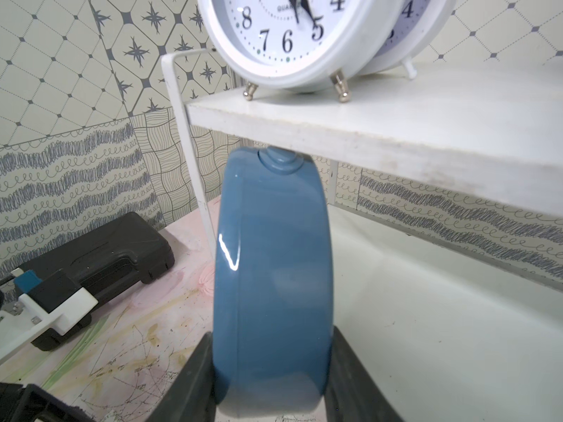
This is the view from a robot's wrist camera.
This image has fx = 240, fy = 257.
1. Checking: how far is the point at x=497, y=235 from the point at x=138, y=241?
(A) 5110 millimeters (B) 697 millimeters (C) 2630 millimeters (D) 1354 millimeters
B
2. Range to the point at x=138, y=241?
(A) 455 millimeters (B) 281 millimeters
A
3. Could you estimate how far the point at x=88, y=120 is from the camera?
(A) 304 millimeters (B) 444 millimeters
B
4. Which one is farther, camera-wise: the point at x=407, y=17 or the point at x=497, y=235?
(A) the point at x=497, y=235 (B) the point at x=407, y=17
A
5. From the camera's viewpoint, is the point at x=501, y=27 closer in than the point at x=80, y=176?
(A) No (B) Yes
B
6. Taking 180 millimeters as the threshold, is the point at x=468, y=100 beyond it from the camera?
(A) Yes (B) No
B
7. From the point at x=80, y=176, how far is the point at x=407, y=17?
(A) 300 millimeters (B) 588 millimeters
B
